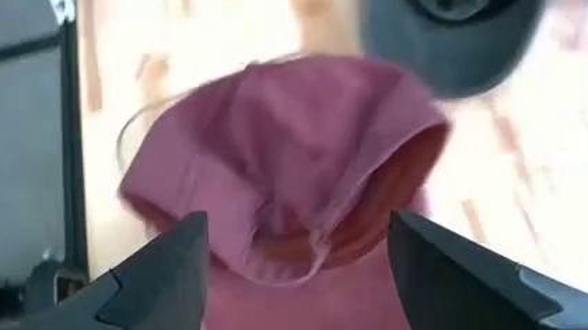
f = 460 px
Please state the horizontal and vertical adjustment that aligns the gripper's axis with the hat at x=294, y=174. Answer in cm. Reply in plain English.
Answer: You'd move 1.0 centimetres to the right and 5.8 centimetres down.
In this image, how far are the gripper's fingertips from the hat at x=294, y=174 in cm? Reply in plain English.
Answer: approx 18.8 centimetres
